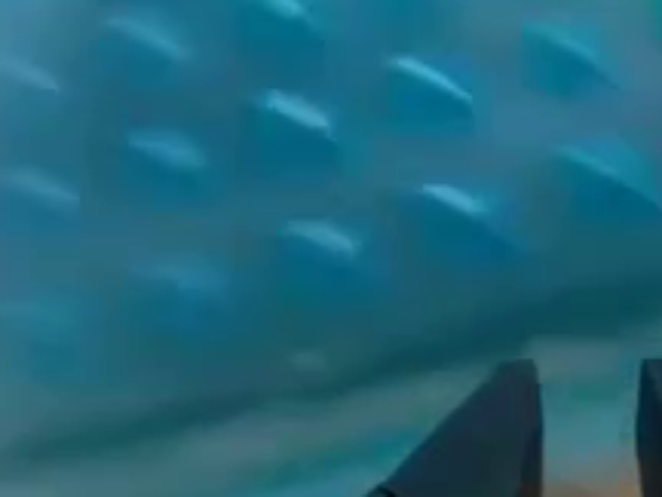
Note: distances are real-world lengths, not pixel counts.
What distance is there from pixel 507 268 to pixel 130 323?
0.044m

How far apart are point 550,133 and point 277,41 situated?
3.6cm

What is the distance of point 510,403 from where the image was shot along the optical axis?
91mm

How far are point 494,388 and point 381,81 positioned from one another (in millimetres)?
44

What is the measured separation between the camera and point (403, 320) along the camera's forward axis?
0.115 metres

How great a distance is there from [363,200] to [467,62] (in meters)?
0.021

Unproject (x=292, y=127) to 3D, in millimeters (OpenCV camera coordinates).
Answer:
(-4, -15, 124)

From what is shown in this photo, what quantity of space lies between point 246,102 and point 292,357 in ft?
0.105

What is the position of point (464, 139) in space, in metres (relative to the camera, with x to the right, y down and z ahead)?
(0.016, -0.013, 0.117)

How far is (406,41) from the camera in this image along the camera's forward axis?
123 millimetres

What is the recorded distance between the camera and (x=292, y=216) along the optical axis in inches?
4.74

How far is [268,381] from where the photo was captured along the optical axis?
0.389 feet

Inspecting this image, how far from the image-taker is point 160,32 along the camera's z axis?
0.133m

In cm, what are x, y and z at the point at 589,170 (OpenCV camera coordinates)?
(3.0, -0.9, 11.2)

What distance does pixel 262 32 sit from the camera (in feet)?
0.422

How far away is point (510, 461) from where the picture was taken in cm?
7.8

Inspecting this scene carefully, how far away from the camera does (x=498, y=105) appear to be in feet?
0.384
